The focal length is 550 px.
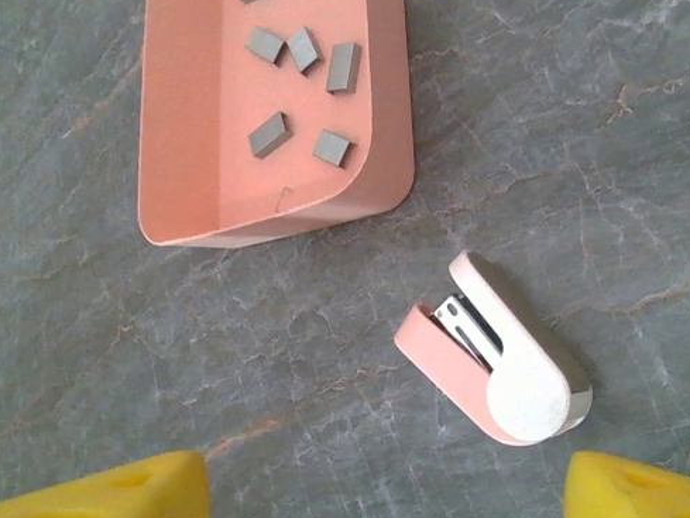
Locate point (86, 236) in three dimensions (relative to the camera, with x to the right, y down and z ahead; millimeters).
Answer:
(-168, -14, 373)

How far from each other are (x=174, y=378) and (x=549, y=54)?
23.8 cm

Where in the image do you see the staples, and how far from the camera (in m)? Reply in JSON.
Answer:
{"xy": [302, 50], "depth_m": 0.270}

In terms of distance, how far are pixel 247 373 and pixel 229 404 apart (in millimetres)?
19

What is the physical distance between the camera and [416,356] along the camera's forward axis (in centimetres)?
18.9

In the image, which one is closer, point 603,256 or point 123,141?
point 603,256

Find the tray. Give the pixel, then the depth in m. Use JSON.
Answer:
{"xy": [181, 147], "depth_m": 0.284}

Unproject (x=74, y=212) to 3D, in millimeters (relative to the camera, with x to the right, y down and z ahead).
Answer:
(-183, -31, 387)

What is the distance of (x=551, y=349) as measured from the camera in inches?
6.53

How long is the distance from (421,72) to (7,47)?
1.408 ft

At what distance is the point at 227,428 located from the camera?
0.27 m

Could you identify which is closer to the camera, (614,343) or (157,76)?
(614,343)

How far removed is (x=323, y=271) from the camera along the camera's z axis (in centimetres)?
24.9

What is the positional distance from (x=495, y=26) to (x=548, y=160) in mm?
62

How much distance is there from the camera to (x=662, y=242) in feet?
0.55

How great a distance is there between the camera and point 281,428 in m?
0.25

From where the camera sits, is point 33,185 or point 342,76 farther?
point 33,185

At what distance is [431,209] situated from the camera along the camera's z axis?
0.726 ft

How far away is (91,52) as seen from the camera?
1.344 feet

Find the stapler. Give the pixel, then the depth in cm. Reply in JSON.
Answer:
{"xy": [500, 352], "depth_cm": 17.2}
